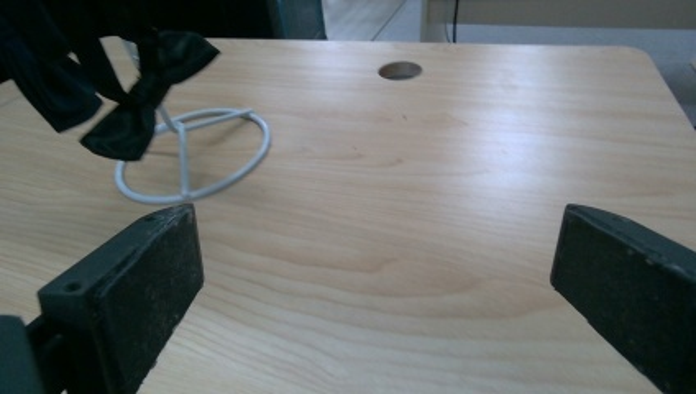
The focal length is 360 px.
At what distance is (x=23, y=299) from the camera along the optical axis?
8.75 inches

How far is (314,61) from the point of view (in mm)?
444

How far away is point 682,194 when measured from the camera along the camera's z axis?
0.753 ft

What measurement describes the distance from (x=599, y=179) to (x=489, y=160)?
73 mm

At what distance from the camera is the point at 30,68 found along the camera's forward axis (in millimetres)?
188

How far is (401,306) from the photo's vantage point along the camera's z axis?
7.63 inches

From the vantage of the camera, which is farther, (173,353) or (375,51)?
(375,51)

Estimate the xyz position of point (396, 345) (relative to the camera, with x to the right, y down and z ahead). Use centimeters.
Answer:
(2.5, 7.5, 17.9)

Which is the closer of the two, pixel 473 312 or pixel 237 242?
pixel 473 312

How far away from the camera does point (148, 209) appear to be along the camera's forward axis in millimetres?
272

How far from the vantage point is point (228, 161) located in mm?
305

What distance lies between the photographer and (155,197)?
0.902 ft

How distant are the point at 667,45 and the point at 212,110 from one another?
213.3cm

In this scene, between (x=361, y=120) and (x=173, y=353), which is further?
(x=361, y=120)

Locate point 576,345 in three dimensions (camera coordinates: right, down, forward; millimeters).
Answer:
(110, 71, 170)

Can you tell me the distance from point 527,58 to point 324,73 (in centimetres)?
22.8

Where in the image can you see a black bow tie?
[135, 92]

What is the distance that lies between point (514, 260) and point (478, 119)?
0.153m
